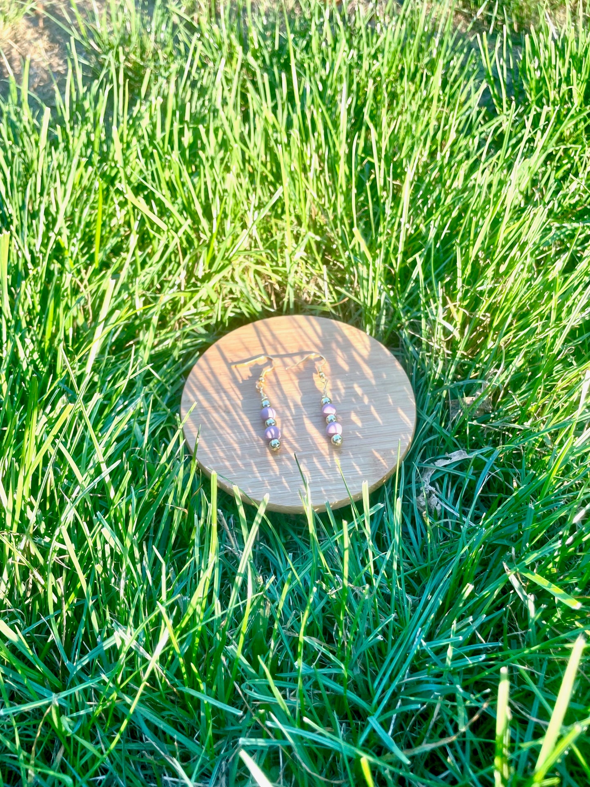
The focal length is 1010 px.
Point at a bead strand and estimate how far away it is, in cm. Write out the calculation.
Location: (270, 425)
Edges: (263, 397), (276, 450)
Size in pixels = √((276 - 263)² + (450 - 397)²) = 55 px
Physical size ≈ 2.3 cm
Distance = focal length × physical size / size in pixels = 1010 × 2.3 / 55 = 42.2 cm
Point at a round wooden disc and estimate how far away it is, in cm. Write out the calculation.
Location: (298, 412)
Edges: (180, 408), (414, 415)
Size in pixels = √((414 - 180)² + (415 - 408)²) = 234 px
Physical size ≈ 10.1 cm
Distance = focal length × physical size / size in pixels = 1010 × 10.1 / 234 = 43.6 cm
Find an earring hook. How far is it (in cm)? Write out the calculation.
Location: (262, 373)
Edges: (250, 358), (264, 397)
Size in pixels = √((264 - 250)² + (397 - 358)²) = 41 px
Physical size ≈ 1.8 cm
Distance = focal length × physical size / size in pixels = 1010 × 1.8 / 41 = 44.3 cm
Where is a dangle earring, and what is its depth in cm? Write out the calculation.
Location: (266, 404)
Edges: (258, 355), (275, 450)
Size in pixels = √((275 - 258)² + (450 - 355)²) = 97 px
Physical size ≈ 4.1 cm
Distance = focal length × physical size / size in pixels = 1010 × 4.1 / 97 = 42.7 cm
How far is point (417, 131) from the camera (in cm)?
48.3
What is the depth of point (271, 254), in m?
0.483
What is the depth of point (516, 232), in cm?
44.7
